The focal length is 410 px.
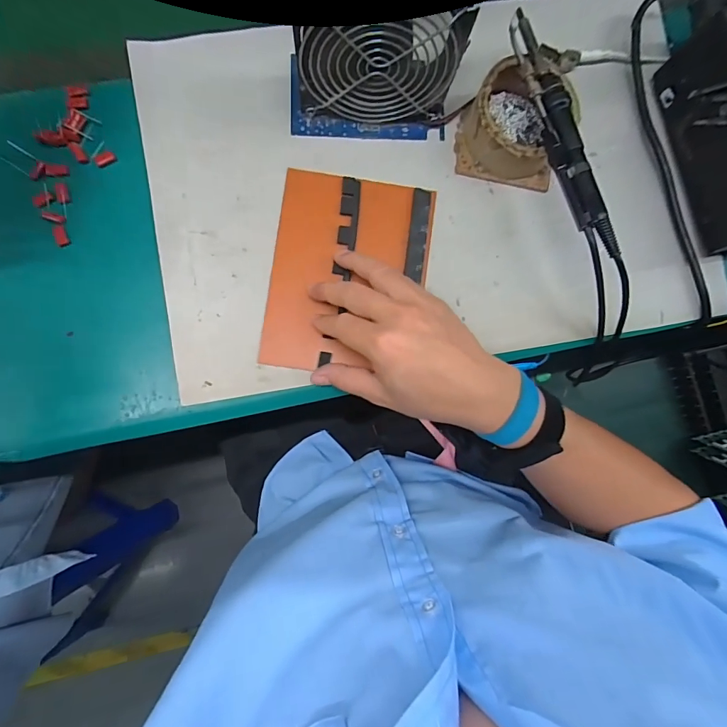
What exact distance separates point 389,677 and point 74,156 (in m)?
0.443

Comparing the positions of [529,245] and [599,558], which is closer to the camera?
[599,558]

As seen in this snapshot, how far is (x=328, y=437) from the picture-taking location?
0.532m

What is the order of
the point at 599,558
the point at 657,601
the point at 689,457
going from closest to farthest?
1. the point at 657,601
2. the point at 599,558
3. the point at 689,457

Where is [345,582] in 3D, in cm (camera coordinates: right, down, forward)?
(-1.4, 16.4, 30.5)

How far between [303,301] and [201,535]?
92.9 cm

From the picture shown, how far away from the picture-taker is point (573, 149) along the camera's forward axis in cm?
31.5

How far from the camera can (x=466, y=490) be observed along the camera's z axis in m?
0.432

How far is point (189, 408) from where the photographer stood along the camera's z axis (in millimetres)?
330

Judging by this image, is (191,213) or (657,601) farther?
(191,213)

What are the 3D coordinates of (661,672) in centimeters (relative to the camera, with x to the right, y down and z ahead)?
(15.3, 15.9, 21.1)

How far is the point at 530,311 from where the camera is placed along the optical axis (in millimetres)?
365

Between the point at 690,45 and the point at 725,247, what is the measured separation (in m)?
0.173

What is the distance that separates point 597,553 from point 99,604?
1055mm

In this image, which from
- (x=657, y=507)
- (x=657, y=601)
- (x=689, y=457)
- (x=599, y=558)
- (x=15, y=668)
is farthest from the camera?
(x=689, y=457)

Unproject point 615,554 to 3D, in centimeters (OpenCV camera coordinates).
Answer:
(18.2, 13.8, 29.7)

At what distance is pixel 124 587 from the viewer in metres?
0.948

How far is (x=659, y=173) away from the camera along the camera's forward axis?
370mm

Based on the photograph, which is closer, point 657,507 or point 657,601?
point 657,601

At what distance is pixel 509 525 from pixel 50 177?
0.487 m

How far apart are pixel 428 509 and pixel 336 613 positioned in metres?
0.142

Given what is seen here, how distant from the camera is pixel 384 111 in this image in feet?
1.137

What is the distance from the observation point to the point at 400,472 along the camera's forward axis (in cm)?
44.1
